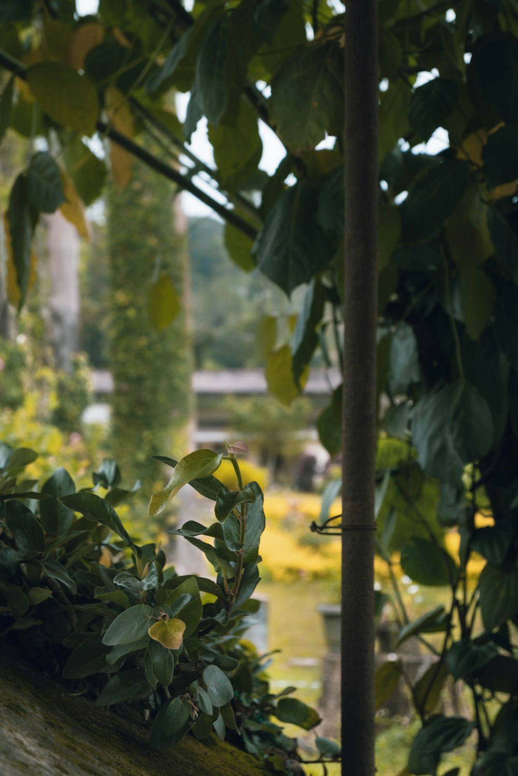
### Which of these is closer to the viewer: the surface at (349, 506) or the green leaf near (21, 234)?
The surface at (349, 506).

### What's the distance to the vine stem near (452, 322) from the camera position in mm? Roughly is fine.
Roughly 963 mm.

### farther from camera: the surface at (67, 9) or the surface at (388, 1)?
The surface at (67, 9).

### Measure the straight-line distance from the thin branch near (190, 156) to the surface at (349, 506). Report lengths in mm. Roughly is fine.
Roughly 461 mm.

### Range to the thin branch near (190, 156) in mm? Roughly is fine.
Roughly 1066 mm.

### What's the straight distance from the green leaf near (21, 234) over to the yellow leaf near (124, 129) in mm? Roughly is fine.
Roughly 213 mm.

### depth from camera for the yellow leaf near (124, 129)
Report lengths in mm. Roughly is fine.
Roughly 1101 mm.

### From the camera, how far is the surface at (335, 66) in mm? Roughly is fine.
Roughly 825 mm.

